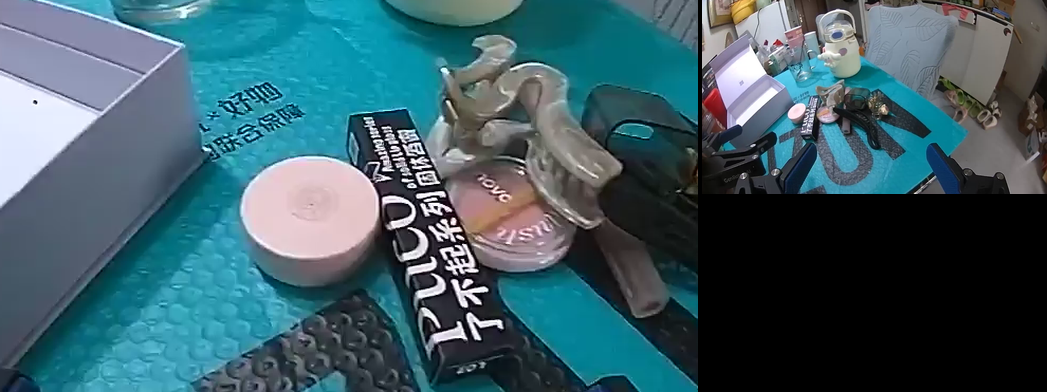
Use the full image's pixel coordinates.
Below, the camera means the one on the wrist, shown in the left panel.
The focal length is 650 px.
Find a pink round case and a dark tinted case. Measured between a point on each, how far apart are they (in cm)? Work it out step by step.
Pink round case: pixel (310, 219), depth ≈ 22.7 cm
Dark tinted case: pixel (636, 124), depth ≈ 23.9 cm
Offset across the image ≈ 13.8 cm
Depth offset = 23.9 - 22.7 = 1.2 cm
Straight-line distance = √(offset across the image² + depth offset²) = √(13.8² + 1.2²) = 13.9 cm
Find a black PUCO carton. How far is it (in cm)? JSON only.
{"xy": [430, 245], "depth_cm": 22.0}
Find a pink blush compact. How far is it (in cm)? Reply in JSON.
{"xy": [520, 219], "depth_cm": 23.6}
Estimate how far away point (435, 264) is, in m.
0.215
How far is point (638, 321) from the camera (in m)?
0.216
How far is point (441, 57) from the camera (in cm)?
33.0
